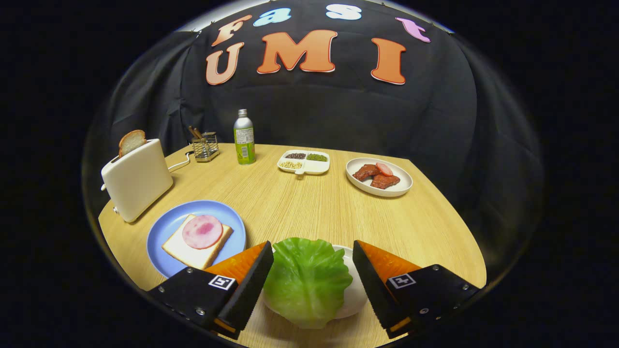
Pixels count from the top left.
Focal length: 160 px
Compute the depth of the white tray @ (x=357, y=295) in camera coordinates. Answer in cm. Approximately 14.6 cm.
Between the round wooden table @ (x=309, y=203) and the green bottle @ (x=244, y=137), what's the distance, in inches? Approximately 12.0 in.
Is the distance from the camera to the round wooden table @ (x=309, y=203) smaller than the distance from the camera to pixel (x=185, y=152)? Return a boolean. True
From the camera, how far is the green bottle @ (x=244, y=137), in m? Approximately 0.435 m.
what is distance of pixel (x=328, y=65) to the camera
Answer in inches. Approximately 19.6 in.
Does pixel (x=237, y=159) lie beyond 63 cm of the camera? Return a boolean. False
